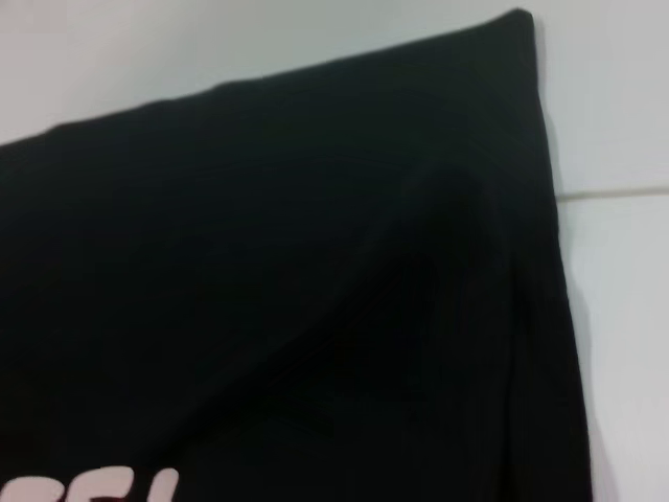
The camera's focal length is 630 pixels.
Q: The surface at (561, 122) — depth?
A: about 36.8 centimetres
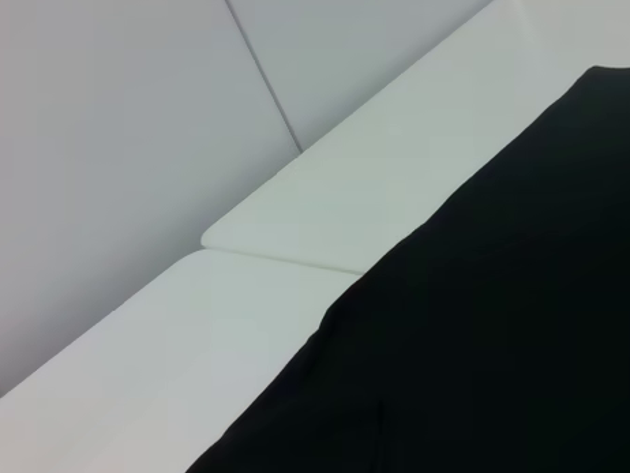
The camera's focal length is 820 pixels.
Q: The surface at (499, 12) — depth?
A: about 101.7 centimetres
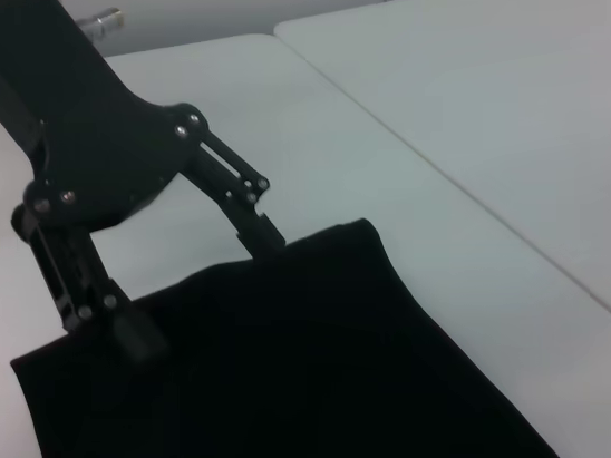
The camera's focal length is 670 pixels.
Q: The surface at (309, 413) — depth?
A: about 36.2 centimetres
